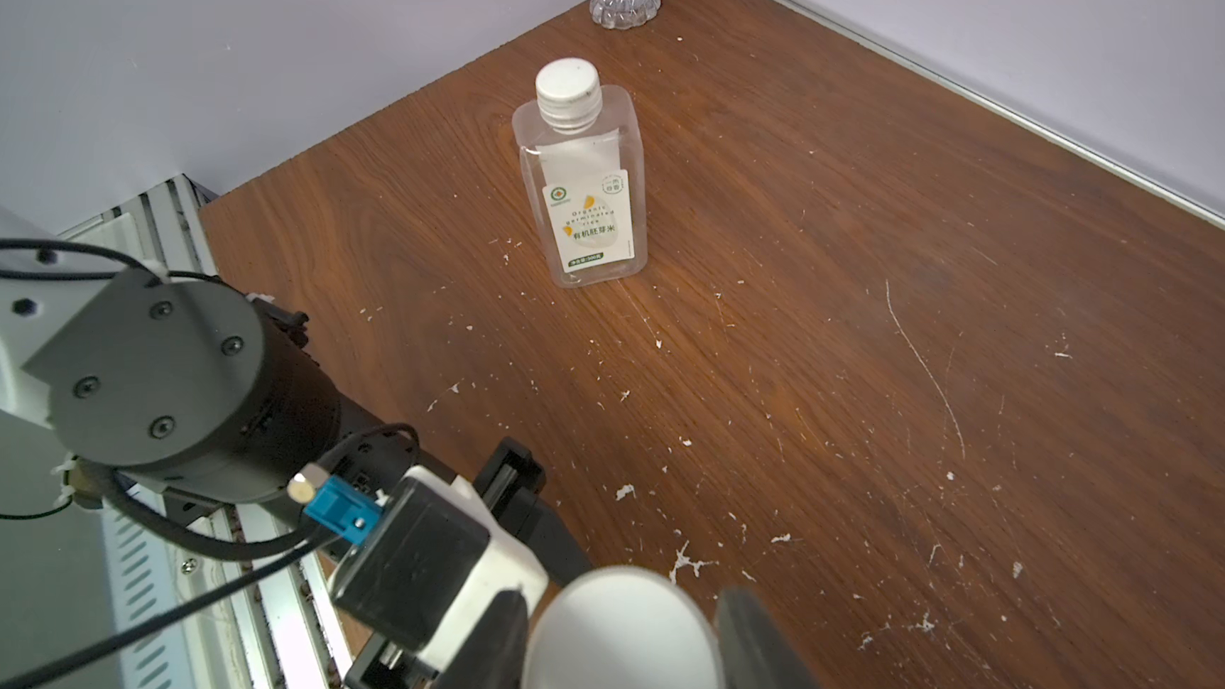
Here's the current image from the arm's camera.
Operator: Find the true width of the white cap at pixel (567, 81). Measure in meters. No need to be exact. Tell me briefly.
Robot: The white cap at pixel (567, 81) has a width of 0.04 meters.
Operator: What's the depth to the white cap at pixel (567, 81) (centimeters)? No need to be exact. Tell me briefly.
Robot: In camera coordinates, the white cap at pixel (567, 81) has a depth of 29 centimeters.
